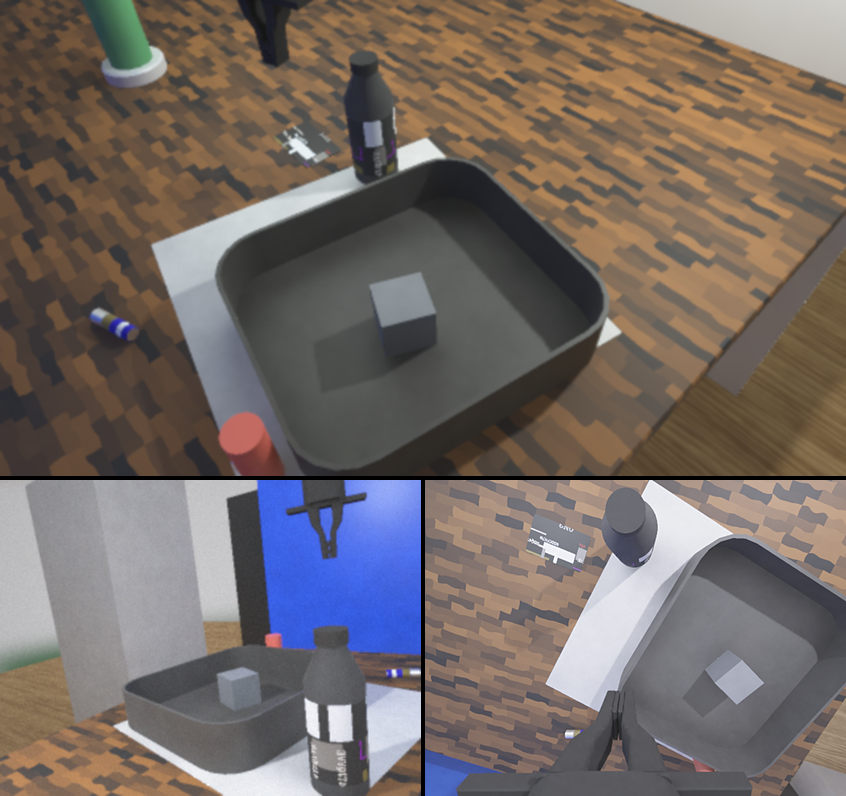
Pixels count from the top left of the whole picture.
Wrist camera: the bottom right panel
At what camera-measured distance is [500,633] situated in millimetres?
340

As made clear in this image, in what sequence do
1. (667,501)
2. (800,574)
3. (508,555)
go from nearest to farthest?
(800,574), (667,501), (508,555)

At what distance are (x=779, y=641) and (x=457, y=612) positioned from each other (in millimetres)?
518

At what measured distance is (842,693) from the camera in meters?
0.344

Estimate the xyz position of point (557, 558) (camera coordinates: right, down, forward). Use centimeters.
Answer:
(-11.6, -11.9, 30.7)

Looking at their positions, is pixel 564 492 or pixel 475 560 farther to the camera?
pixel 475 560

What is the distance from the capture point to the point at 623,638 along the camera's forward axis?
334mm

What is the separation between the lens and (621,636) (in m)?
0.333

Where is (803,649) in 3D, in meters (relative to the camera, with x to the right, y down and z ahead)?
(0.265, 0.018, 0.324)

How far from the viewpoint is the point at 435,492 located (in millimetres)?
292

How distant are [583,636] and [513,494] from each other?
0.727 ft

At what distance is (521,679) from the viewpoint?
1.179 ft

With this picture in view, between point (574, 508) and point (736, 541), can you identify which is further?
point (574, 508)

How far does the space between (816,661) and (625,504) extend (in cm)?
37.2

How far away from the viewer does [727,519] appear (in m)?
0.287

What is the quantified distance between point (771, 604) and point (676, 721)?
244mm

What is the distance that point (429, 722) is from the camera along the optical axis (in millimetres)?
389

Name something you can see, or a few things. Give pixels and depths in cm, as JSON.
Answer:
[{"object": "bin", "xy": [754, 626], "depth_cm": 31.8}, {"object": "block", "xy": [734, 676], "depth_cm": 28.8}, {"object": "card", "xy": [557, 543], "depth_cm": 30.2}, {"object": "bottle", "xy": [628, 524], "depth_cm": 15.3}]
